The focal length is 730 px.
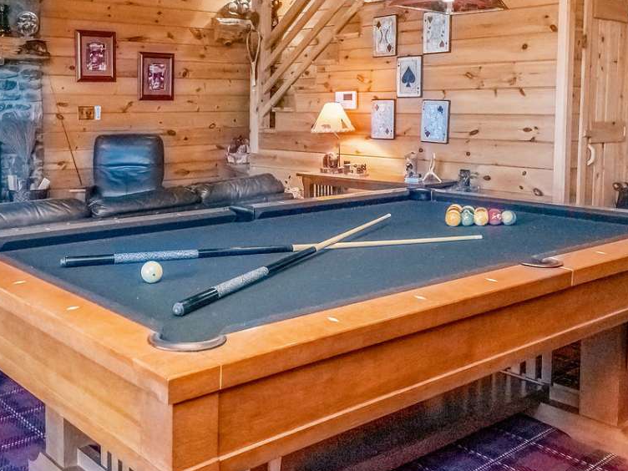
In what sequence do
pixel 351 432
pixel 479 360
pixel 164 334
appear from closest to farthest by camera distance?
pixel 164 334 < pixel 479 360 < pixel 351 432

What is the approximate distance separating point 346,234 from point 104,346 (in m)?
1.41

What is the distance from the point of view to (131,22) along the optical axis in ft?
21.1

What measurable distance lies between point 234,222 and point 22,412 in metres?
1.18

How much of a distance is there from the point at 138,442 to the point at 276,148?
18.8 feet

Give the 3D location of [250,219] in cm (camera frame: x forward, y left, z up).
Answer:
(282, 26, 7)

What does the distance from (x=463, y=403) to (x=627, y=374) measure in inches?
22.9

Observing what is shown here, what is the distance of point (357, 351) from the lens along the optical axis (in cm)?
151

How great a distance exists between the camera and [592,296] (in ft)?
7.25

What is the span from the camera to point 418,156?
5503 millimetres

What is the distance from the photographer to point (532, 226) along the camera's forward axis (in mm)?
2954

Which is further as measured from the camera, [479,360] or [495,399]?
[495,399]

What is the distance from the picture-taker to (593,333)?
2.22 metres

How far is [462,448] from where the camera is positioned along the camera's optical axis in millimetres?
2831

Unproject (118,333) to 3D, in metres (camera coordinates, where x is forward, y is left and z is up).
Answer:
(1.34, 0.37, -0.18)

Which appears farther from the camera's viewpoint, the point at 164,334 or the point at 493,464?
the point at 493,464

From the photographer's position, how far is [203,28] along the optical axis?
702 cm

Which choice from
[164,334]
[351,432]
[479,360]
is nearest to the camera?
[164,334]

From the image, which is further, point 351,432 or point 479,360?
point 351,432

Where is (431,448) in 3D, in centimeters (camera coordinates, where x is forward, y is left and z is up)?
(248, -34, -65)

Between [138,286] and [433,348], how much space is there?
27.3 inches

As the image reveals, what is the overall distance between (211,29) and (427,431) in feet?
17.8

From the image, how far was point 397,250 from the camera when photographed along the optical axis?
2383 mm
